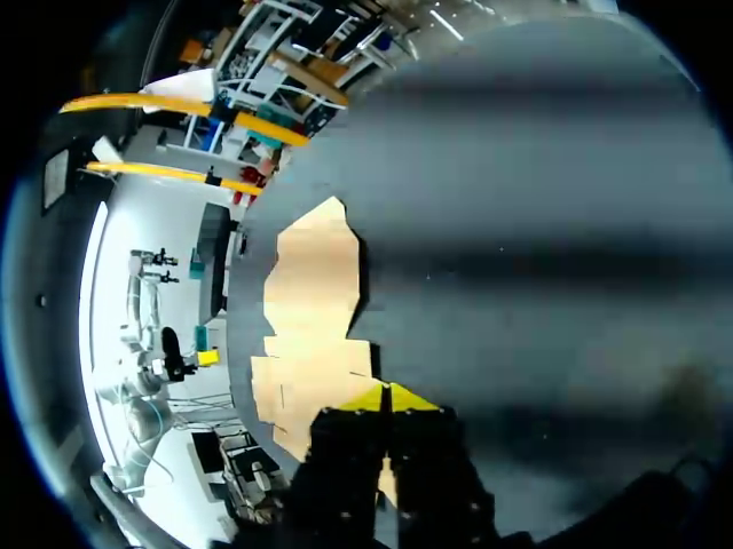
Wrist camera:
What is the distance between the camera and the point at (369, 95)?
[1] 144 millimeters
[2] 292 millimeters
[2]
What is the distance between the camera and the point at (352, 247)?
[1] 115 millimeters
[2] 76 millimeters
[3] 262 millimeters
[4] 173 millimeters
[3]
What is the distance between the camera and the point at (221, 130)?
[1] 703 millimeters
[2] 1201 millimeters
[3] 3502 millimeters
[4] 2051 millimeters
[4]
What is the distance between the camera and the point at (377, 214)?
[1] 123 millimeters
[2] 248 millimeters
[2]
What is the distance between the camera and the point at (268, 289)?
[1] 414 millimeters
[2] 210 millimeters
[1]
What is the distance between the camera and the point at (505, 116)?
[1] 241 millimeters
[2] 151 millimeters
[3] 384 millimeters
[2]
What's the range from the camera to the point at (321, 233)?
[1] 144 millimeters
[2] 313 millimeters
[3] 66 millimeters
[2]
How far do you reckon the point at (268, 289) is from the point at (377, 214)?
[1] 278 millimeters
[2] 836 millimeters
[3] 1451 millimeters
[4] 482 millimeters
[1]
